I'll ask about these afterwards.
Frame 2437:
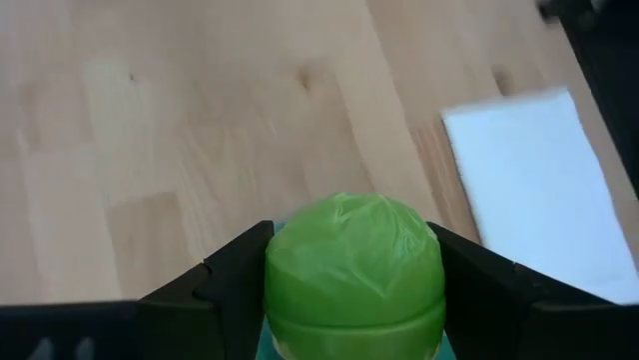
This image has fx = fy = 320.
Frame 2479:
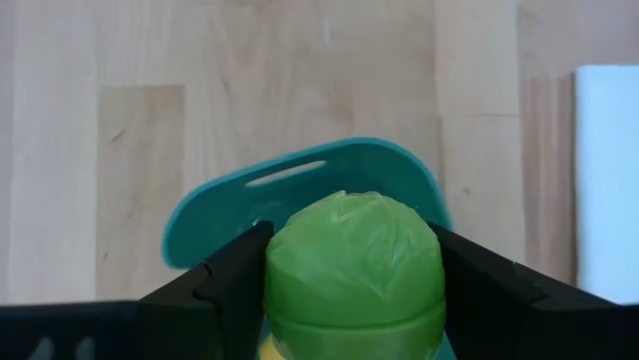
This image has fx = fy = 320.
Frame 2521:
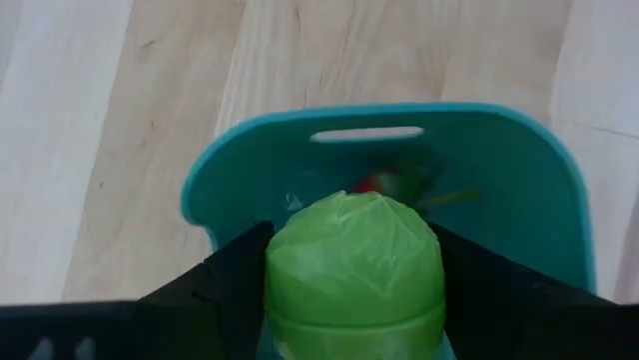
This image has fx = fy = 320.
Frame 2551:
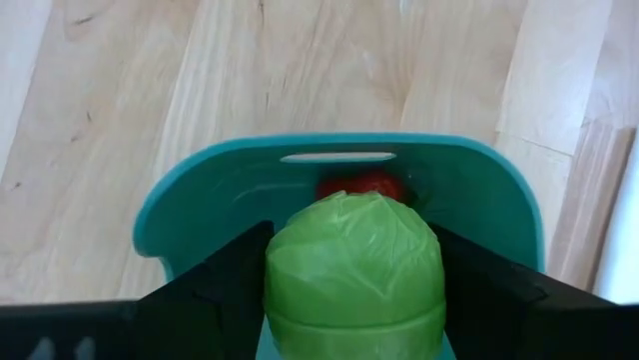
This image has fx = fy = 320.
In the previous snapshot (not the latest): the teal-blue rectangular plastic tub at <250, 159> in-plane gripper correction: Left 1.3 inches / up 1.1 inches.
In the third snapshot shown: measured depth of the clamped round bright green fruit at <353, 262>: 2.8 inches.
